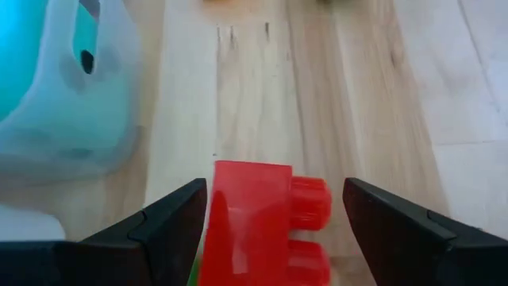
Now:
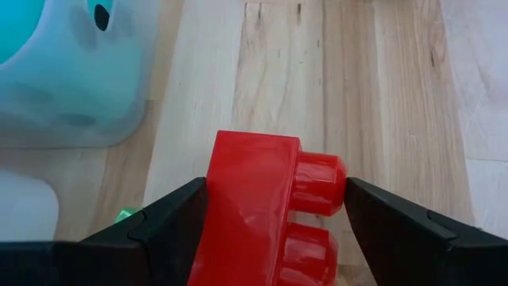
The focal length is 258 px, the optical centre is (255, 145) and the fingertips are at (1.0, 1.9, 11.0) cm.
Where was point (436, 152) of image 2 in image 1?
[405, 143]
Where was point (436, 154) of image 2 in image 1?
[405, 145]
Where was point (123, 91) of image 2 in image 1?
[114, 123]
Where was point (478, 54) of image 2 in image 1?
[432, 50]
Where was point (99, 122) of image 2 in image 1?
[96, 153]
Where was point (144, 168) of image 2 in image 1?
[141, 190]
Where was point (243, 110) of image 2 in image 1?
[226, 126]
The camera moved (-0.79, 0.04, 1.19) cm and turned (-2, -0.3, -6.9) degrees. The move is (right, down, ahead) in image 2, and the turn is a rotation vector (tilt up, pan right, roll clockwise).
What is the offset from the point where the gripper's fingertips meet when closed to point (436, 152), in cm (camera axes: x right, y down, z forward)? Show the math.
Match in image 1: (405, 143)
Lens distortion: small
Corrected for the turn = (405, 143) rotated by (2, 0.3, 6.9) degrees = (406, 152)
Parallax in x = 406 − 436 = -30 px
Pixels from centre = 406 − 255 = 151 px
Depth = (focal length × move right − pixels from centre × move ahead) ÷ parallax = (258 × (-0.79) − 151 × 1.19) ÷ (-30) = (-203.82 − 179.69) ÷ (-30) = -383.51 ÷ (-30) = 12.8 cm
Right of the camera = (x − centre x) × depth ÷ focal length = (436 − 255) × 12.8 ÷ 258 = 9.0 cm
Down from the camera = (y − centre y) × depth ÷ focal length = (152 − 145) × 12.8 ÷ 258 = 0.3 cm
From the fingertips = (right, down, depth) − fingertips = (9.0, 0.3, 12.8) − (1.0, 1.9, 11.0) = (8.0, -1.6, 1.8) cm
Would closing now pinch that exact spot? no
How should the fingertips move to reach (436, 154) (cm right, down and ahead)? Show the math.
Match in image 1: (405, 145)
Lens distortion: small
Corrected for the turn = (405, 145) rotated by (2, 0.3, 6.9) degrees = (406, 154)
Parallax in x = 406 − 436 = -30 px
Pixels from centre = 406 − 255 = 151 px
Depth = (focal length × move right − pixels from centre × move ahead) ÷ parallax = (258 × (-0.79) − 151 × 1.19) ÷ (-30) = (-203.82 − 179.69) ÷ (-30) = -383.51 ÷ (-30) = 12.8 cm
Right of the camera = (x − centre x) × depth ÷ focal length = (436 − 255) × 12.8 ÷ 258 = 9.0 cm
Down from the camera = (y − centre y) × depth ÷ focal length = (154 − 145) × 12.8 ÷ 258 = 0.4 cm
From the fingertips = (right, down, depth) − fingertips = (9.0, 0.4, 12.8) − (1.0, 1.9, 11.0) = (8.0, -1.5, 1.8) cm
Would closing now pinch that exact spot? no
